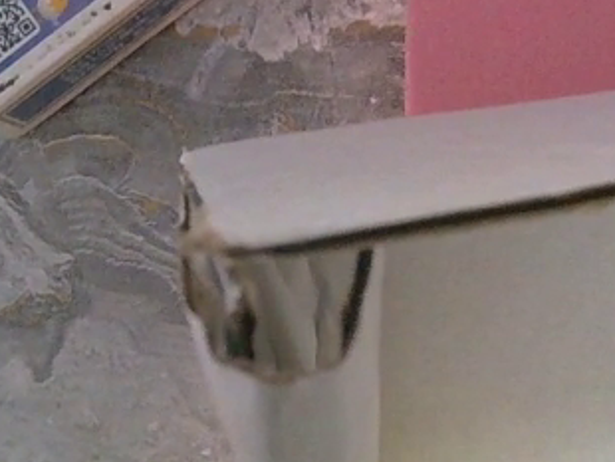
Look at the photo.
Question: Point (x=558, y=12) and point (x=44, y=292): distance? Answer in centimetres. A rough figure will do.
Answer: 10 centimetres.

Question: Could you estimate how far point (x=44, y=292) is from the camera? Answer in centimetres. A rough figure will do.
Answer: 14 centimetres.

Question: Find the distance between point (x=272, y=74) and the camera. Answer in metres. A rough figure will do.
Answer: 0.14 metres.

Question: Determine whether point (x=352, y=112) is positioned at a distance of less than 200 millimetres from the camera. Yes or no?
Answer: Yes.

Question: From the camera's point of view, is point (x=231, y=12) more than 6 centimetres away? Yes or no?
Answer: Yes.

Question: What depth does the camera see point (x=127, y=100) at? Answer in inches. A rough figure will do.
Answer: 6 inches.

